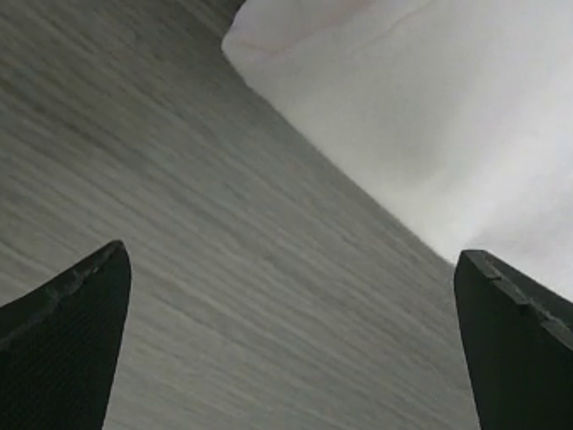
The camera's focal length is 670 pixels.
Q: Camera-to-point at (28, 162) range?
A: 16.6cm
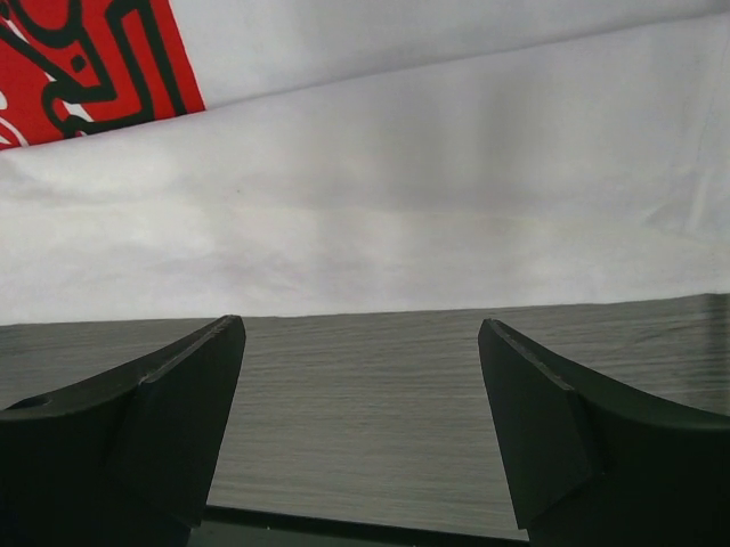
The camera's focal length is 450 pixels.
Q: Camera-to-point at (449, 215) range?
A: 19.0cm
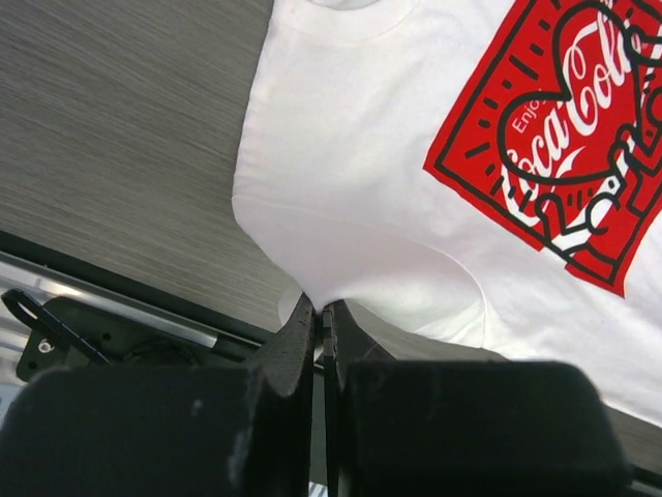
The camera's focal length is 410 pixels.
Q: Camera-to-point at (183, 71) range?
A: 29.9cm
